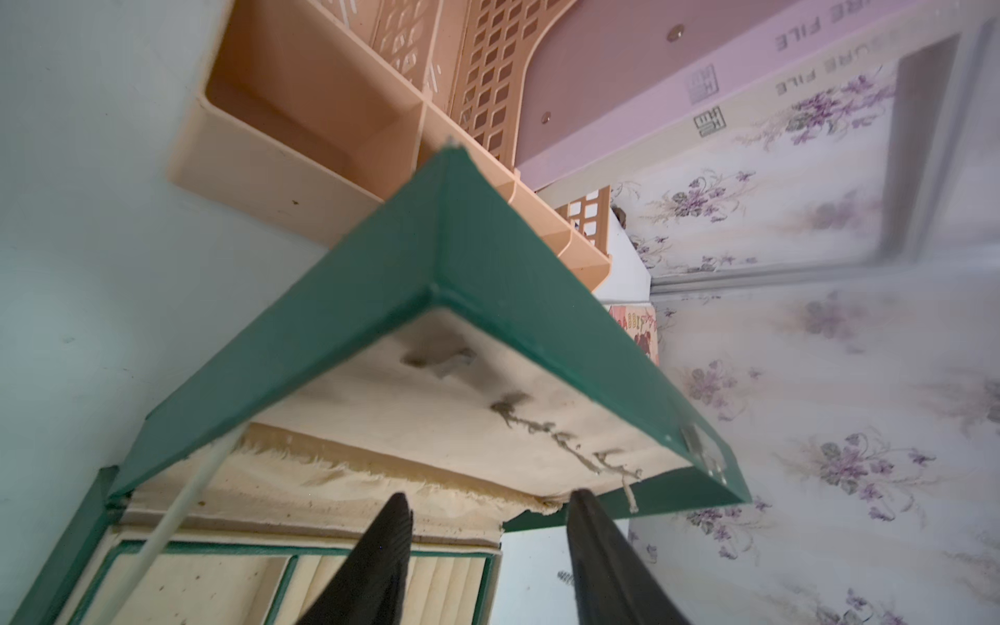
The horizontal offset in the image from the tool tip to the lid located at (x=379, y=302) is 1.5 cm left.
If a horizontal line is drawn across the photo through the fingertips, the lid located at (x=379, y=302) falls above it.
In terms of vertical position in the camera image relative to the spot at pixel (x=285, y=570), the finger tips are further up.
